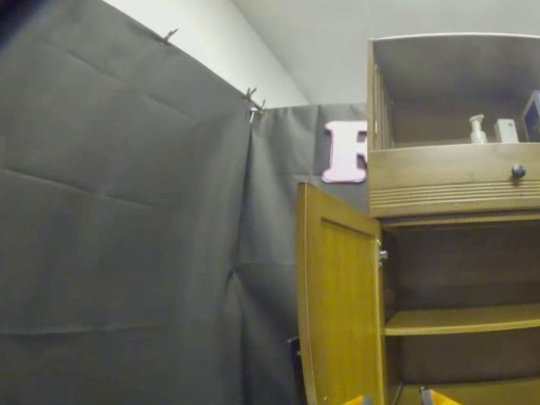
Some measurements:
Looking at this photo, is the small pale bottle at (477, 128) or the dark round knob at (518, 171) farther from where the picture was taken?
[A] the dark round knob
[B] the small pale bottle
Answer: [B] the small pale bottle
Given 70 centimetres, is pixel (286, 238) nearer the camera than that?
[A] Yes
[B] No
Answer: [B] No
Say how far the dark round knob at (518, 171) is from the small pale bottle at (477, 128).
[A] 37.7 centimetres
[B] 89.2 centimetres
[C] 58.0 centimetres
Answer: [A] 37.7 centimetres
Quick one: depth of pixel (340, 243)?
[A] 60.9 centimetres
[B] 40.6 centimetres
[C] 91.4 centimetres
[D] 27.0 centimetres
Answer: [B] 40.6 centimetres
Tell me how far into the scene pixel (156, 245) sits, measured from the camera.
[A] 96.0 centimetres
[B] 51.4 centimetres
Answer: [A] 96.0 centimetres
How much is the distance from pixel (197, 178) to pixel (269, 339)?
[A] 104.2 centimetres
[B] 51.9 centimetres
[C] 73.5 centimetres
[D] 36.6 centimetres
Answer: [C] 73.5 centimetres
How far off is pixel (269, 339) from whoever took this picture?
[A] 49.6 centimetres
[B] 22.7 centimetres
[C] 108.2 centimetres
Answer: [C] 108.2 centimetres
